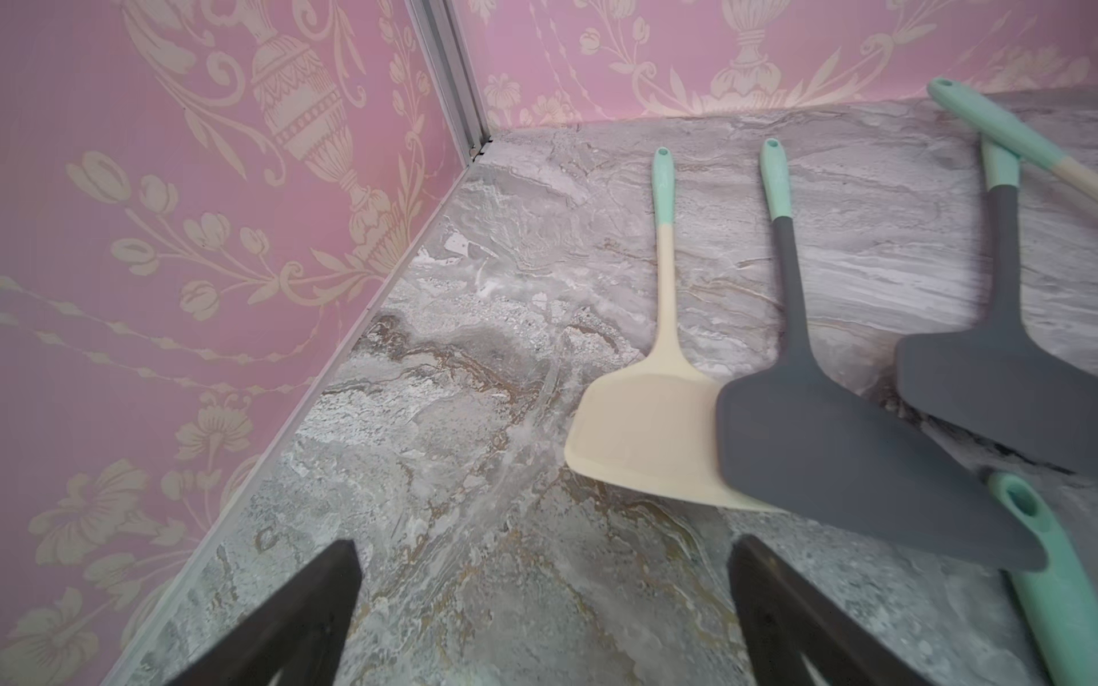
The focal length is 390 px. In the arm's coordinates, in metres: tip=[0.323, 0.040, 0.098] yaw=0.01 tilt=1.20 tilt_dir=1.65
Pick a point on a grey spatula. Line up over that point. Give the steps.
Grey spatula: at (814, 451)
Spot straight below the gripper: (582, 614)
Offset right in the picture ≈ 0.096 m
Offset up in the picture ≈ 0.042 m
Picture right, in the arm's axes = (cos(yaw), sin(yaw)) = (cos(0.01), sin(0.01)) = (1.000, 0.010)
Picture up, in the arm's axes = (-sin(yaw), cos(yaw)) = (-0.010, 1.000)
Move = offset right × picture right + offset up × picture up = 0.096 × (1.000, 0.010) + 0.042 × (-0.010, 1.000) = (0.096, 0.043) m
Goal = tip + move = (0.323, 0.040) + (0.096, 0.043) = (0.419, 0.083) m
Distance to move = √(0.096² + 0.043²) = 0.105 m
Lined up to begin with (within 0.02 m)? 0.105 ≥ 0.02, so no
